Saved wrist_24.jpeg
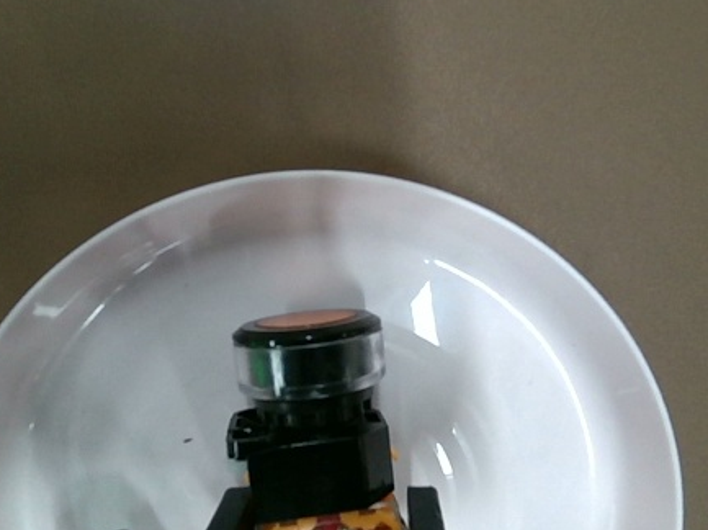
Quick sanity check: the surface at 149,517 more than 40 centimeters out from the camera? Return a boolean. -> false
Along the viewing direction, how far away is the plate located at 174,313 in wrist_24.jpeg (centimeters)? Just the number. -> 16.0
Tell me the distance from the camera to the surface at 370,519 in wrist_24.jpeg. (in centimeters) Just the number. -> 13.4
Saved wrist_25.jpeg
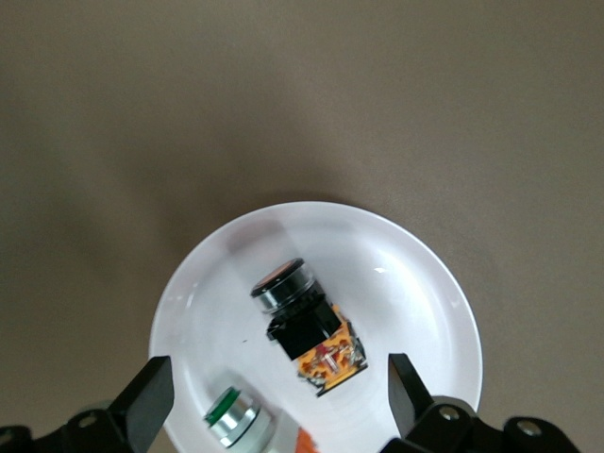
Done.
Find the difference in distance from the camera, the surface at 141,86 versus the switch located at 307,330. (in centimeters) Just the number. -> 2.9
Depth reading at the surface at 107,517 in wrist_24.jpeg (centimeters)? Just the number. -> 16.6
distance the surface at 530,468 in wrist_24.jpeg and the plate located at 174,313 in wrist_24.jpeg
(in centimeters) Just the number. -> 10.3
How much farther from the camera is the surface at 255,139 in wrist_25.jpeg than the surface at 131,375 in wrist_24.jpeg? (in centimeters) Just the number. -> 5.2
